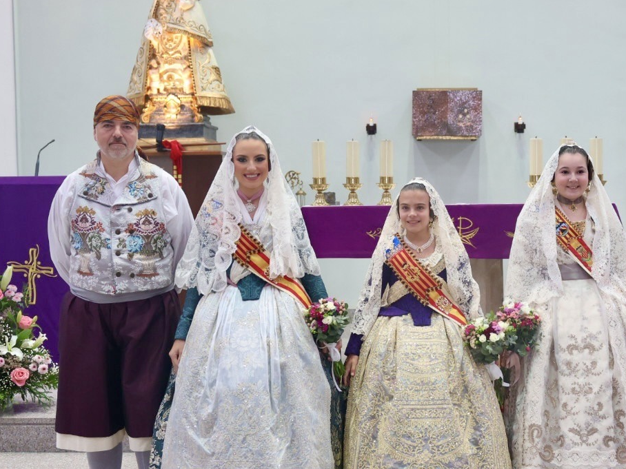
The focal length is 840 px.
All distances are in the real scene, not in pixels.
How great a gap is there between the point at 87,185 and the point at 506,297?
1.87 metres

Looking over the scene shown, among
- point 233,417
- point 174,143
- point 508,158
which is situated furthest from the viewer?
point 508,158

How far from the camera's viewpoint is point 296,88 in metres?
7.79

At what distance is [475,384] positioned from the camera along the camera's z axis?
3.38 m

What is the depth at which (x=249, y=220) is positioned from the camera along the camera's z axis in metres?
3.62

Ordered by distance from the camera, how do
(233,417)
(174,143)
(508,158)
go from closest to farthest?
1. (233,417)
2. (174,143)
3. (508,158)

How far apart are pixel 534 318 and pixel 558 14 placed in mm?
4942

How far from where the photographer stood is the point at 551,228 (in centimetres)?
356

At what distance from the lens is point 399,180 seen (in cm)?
773

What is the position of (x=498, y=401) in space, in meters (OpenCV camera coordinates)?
(0.80, 0.73, 3.55)

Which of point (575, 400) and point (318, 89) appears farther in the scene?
point (318, 89)

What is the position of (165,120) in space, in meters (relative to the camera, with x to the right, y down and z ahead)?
(-1.06, -0.83, 6.31)

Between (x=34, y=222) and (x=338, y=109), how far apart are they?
3181 mm

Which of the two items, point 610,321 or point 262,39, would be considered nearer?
point 610,321

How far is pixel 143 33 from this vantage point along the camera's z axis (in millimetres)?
7186

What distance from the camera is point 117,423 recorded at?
12.2ft

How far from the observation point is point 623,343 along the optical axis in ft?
11.2

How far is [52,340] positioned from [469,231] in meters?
2.76

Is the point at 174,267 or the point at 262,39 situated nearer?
the point at 174,267

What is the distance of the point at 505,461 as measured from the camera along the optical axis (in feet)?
10.9

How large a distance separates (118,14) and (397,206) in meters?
5.06

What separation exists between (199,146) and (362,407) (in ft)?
10.6

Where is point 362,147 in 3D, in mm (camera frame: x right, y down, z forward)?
(459, -798, 7731)
